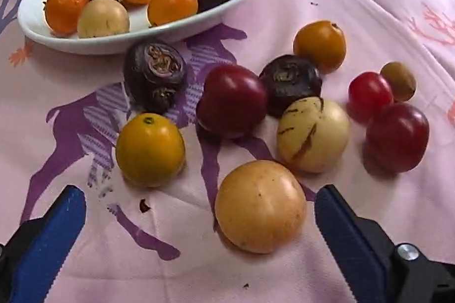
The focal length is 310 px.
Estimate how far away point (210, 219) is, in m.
0.150
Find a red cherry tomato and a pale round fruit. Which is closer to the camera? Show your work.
Red cherry tomato: pixel (370, 92), depth ≈ 16.7 cm
Pale round fruit: pixel (260, 202), depth ≈ 12.4 cm
Comparison: 12.4 < 16.7
Answer: pale round fruit
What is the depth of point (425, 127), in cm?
13.2
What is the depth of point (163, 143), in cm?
14.8
